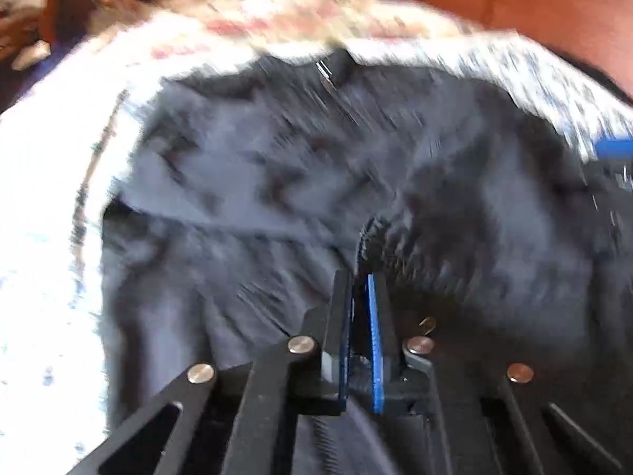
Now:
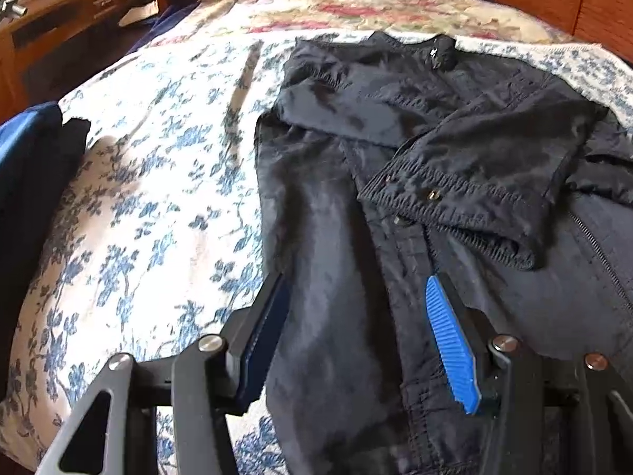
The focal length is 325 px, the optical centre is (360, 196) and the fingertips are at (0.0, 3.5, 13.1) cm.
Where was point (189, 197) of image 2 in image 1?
[39, 333]
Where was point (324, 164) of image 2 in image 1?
[172, 276]
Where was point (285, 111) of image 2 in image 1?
[129, 193]
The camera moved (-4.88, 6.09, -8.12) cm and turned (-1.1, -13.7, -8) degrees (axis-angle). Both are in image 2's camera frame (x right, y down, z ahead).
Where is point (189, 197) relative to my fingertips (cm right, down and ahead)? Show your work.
Same point in image 1: (39, 333)
Lens distortion: too large to triangulate
Depth: about 25.4 cm
Right of the camera: about -14.8 cm
Down from the camera: about 0.1 cm
From the fingertips = (right, down, depth) - fingertips = (-14.8, 0.1, 25.4) - (0.0, 3.5, 13.1) = (-14.8, -3.4, 12.3) cm
Would the fingertips close on that exact spot? no
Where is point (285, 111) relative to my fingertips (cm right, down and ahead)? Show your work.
Same point in image 1: (129, 193)
Lens distortion: too large to triangulate
Depth: about 32.9 cm
Right of the camera: about -7.9 cm
Down from the camera: about -9.0 cm
From the fingertips = (right, down, depth) - fingertips = (-7.9, -9.0, 32.9) - (0.0, 3.5, 13.1) = (-7.9, -12.5, 19.8) cm
Would the fingertips close on that exact spot? no
